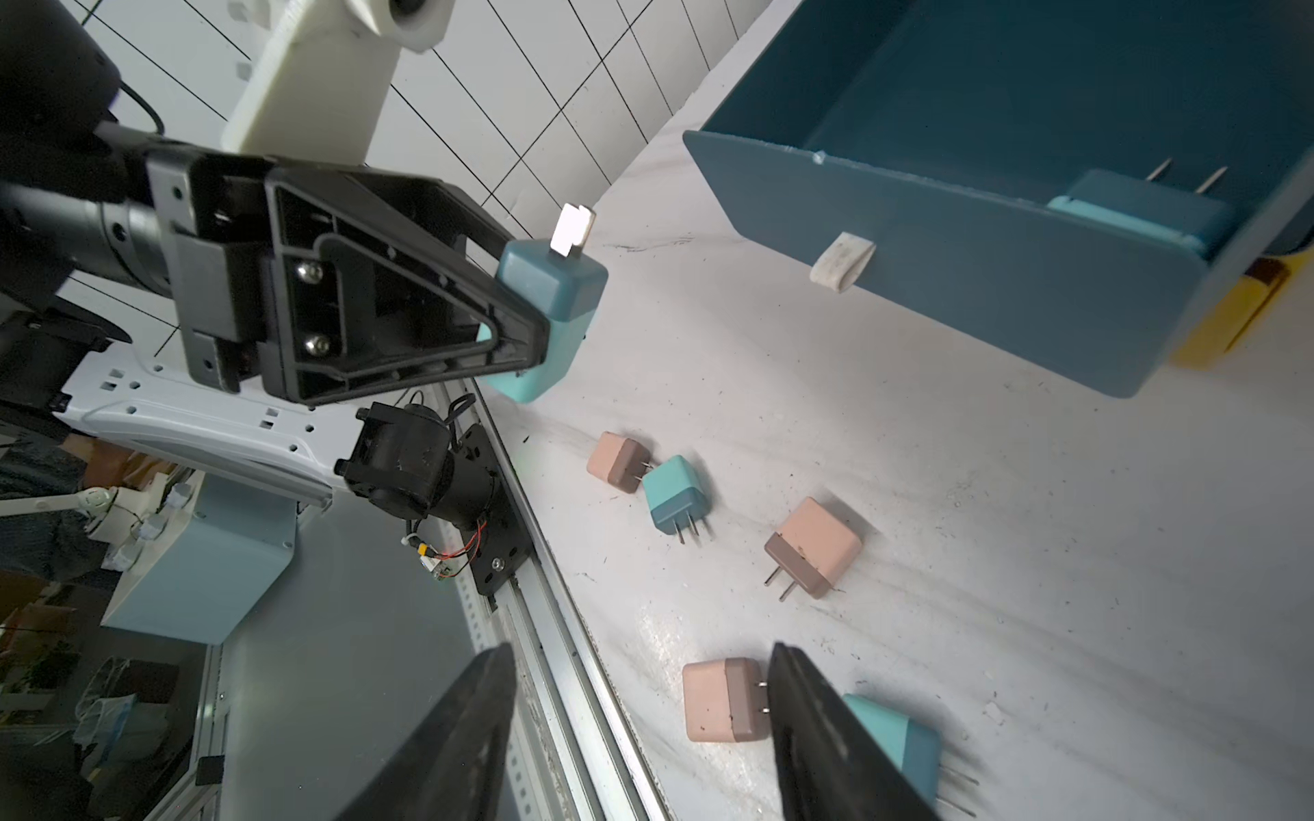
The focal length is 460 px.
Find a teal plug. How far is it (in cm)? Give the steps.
Location: (673, 488)
Edges: (651, 513), (702, 488)
Size in pixels = √((702 - 651)² + (513 - 488)²) = 57 px
Physical size ≈ 4.5 cm
Depth = focal length × physical size / size in pixels = 460 × 4.5 / 57 = 36.3 cm
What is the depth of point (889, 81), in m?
0.247
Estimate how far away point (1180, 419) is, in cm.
24.6
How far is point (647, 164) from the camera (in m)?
0.657
